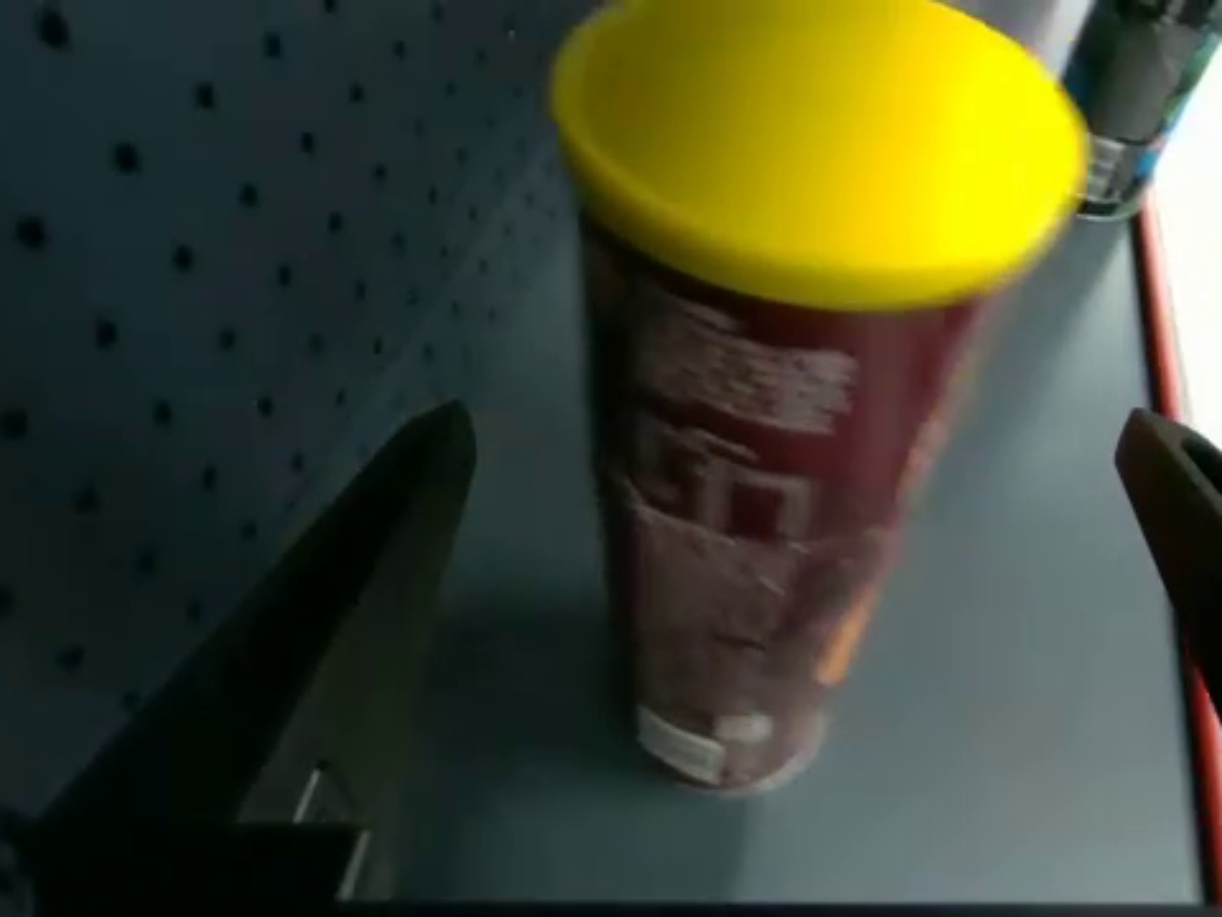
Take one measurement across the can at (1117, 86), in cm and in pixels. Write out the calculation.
Physical size ~ 5.7 cm
Edge pixels: (1070, 63), (1177, 116)
Apparent size = sqrt((1177 - 1070)**2 + (116 - 63)**2) = 119 px
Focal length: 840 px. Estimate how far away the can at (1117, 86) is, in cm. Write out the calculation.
Distance from the camera = focal length * physical size / apparent size = 840 * 5.7 / 119 = 40.2 cm
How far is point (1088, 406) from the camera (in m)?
0.367
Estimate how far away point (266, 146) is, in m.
0.211
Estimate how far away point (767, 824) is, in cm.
25.5
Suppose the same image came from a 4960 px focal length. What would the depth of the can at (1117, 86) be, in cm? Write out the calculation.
Distance from the camera = focal length * physical size / apparent size = 4960 * 5.7 / 119 = 237.6 cm
